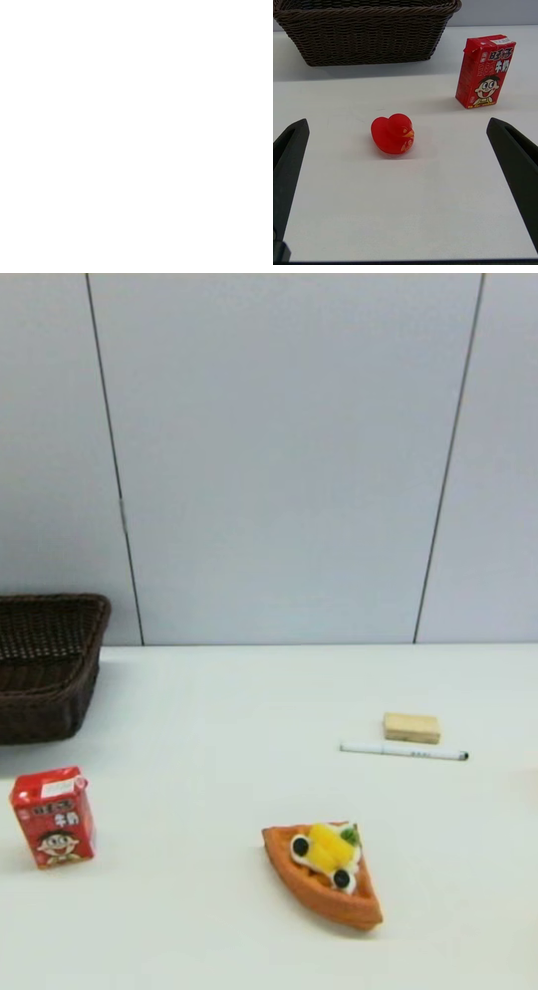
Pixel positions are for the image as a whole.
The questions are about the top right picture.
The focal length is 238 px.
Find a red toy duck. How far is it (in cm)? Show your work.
Pixel: (393, 133)
Edges: (373, 139), (413, 130)
Apparent span = sqrt((413 - 373)^2 + (139 - 130)^2) = 41 px
True span: about 4.4 cm
Distance from the camera = focal length * true span / apparent span = 238 * 4.4 / 41 = 25.5 cm
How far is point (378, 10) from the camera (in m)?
0.338
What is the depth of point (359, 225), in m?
0.199
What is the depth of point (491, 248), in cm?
18.3
